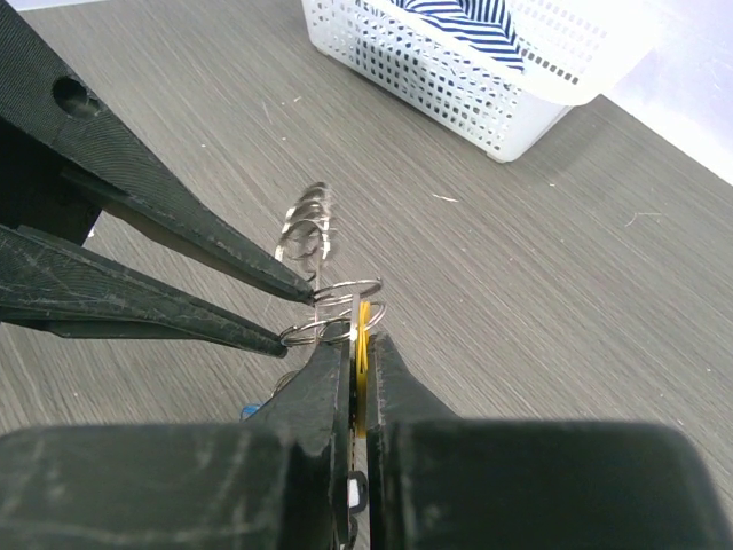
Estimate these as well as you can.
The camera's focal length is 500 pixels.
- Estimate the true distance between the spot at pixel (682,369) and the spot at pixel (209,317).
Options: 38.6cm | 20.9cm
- 38.6cm
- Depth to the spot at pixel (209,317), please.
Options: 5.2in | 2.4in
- 5.2in
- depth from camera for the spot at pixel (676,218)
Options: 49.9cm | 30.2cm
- 49.9cm
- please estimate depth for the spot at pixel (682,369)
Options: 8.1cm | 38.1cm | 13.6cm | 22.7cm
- 38.1cm
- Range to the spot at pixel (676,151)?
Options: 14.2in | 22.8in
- 22.8in
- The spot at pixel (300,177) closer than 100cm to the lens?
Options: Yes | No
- Yes
